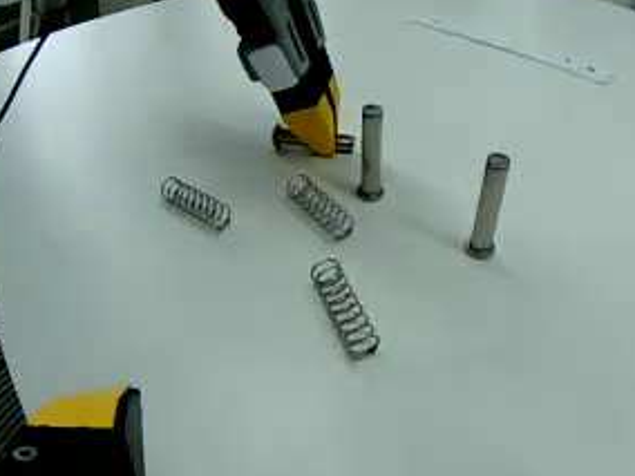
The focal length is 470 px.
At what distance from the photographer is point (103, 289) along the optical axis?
237 millimetres

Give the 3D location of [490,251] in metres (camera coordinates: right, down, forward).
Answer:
(0.093, 0.009, 0.244)

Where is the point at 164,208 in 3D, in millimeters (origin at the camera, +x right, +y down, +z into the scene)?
(-98, -16, 290)

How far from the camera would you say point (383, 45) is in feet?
1.714

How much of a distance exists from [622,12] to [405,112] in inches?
30.48

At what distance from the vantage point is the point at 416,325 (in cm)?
21.4

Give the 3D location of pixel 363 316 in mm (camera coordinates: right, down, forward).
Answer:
(20, 35, 208)

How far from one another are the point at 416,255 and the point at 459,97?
0.222m

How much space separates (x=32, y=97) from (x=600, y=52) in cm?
73.0

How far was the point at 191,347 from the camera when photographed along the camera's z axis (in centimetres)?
21.0

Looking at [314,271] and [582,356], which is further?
[314,271]

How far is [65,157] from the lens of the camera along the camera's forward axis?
0.344 m

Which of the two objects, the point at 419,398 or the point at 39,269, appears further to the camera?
the point at 39,269

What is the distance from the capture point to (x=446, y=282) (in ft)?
0.766

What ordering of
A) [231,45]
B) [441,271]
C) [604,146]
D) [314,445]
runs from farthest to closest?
[231,45], [604,146], [441,271], [314,445]

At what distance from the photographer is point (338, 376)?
0.644ft

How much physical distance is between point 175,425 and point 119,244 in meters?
0.125

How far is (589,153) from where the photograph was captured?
0.324 m

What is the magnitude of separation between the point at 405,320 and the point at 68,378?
164 mm

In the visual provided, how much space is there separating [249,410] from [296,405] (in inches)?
0.77

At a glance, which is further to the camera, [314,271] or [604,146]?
[604,146]

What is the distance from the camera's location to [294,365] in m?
0.202

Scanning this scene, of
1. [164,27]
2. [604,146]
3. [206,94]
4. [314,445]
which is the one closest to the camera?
[314,445]
